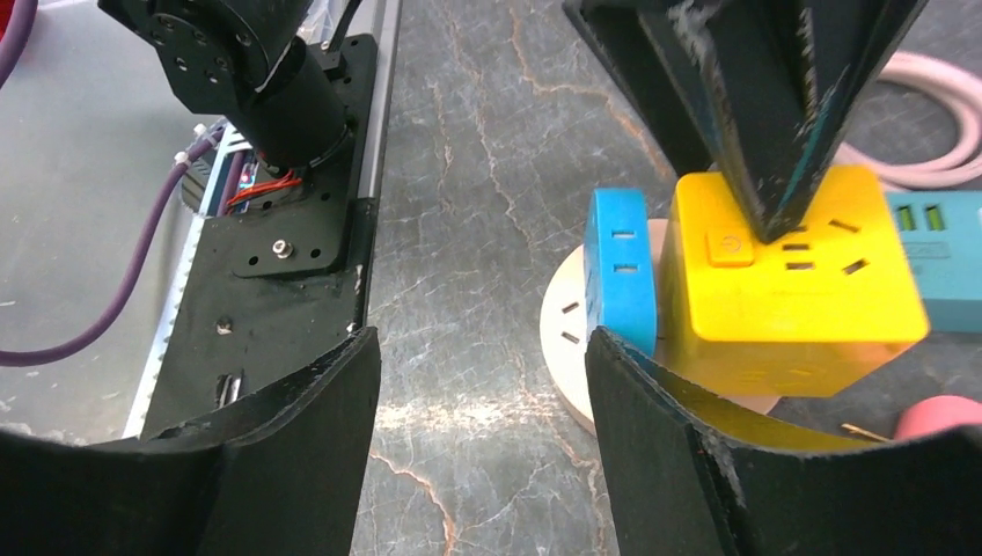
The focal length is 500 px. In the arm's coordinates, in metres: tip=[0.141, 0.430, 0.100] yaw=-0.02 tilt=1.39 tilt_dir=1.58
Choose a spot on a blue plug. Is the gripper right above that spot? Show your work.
Blue plug: at (939, 217)
Spot straight below the gripper: (521, 411)
Gap right in the image ≈ 0.175 m
Gap up in the image ≈ 0.061 m
Image right, in the arm's axes = (cos(yaw), sin(yaw)) = (cos(-0.02), sin(-0.02)) = (1.000, -0.020)
Image up, in the arm's axes = (-sin(yaw), cos(yaw)) = (0.020, 1.000)
Move = gap right × image right + gap up × image up = 0.175 × (1.000, -0.020) + 0.061 × (0.020, 1.000) = (0.176, 0.057) m
Target = tip + move = (0.141, 0.430) + (0.176, 0.057) = (0.317, 0.487) m
Length of the move = √(0.176² + 0.057²) = 0.185 m
Lined up (within 0.02 m)? 0.185 ≥ 0.02, so no
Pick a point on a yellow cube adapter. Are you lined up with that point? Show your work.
Yellow cube adapter: at (792, 313)
Spot straight below the gripper: (521, 411)
Gap right in the image ≈ 0.087 m
Gap up in the image ≈ 0.001 m
Image right, in the arm's axes = (cos(yaw), sin(yaw)) = (cos(-0.02), sin(-0.02)) = (1.000, -0.020)
Image up, in the arm's axes = (-sin(yaw), cos(yaw)) = (0.020, 1.000)
Move = gap right × image right + gap up × image up = 0.087 × (1.000, -0.020) + 0.001 × (0.020, 1.000) = (0.087, -0.001) m
Target = tip + move = (0.141, 0.430) + (0.087, -0.001) = (0.228, 0.429) m
Length of the move = √(0.087² + (-0.001)²) = 0.087 m
Lined up (within 0.02 m)? 0.087 ≥ 0.02, so no
